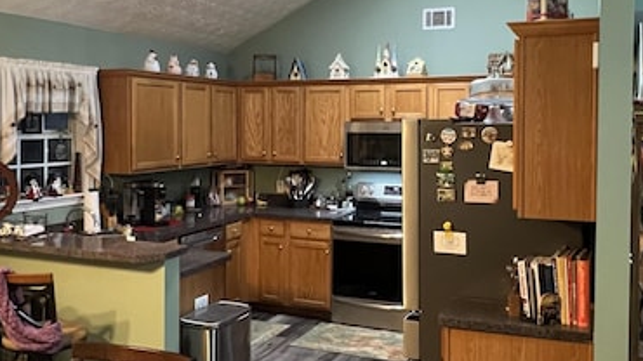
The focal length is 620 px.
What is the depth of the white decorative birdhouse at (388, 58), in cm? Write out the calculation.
Edges: (387, 42), (387, 78)
True size ≈ 33.7 cm
Size in pixels = 78 − 42 = 36 px
Depth = focal length × true size ÷ size in pixels = 620 × 33.7 ÷ 36 = 580.4 cm
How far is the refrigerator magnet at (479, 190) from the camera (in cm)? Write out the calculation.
Edges: (463, 192), (499, 191)
True size ≈ 16.9 cm
Size in pixels = √((499 − 463)² + (192 − 191)²) = 36 px
Depth = focal length × true size ÷ size in pixels = 620 × 16.9 ÷ 36 = 291.1 cm
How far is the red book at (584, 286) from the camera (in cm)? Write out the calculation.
Edges: (584, 252), (583, 329)
True size ≈ 31.1 cm
Size in pixels = √((584 − 583)² + (329 − 252)²) = 77 px
Depth = focal length × true size ÷ size in pixels = 620 × 31.1 ÷ 77 = 250.4 cm
